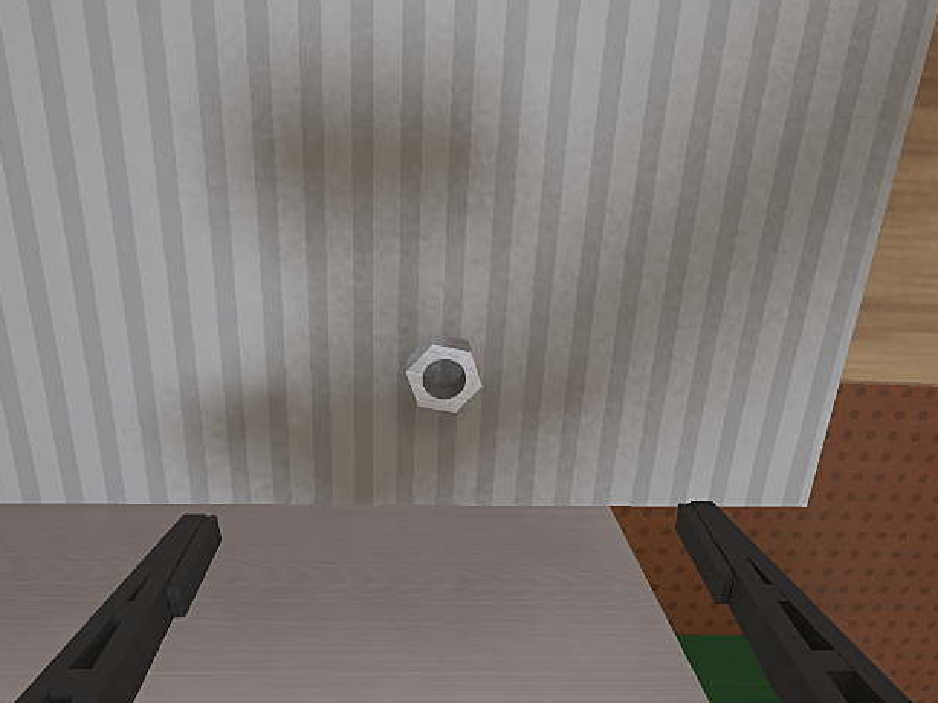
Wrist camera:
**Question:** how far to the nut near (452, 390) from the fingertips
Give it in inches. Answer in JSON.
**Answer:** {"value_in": 3.0}

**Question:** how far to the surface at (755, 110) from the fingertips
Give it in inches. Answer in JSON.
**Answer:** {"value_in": 5.4}

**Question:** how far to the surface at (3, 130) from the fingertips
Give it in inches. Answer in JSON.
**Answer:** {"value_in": 5.9}

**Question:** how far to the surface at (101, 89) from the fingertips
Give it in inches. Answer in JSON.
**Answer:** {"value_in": 5.4}

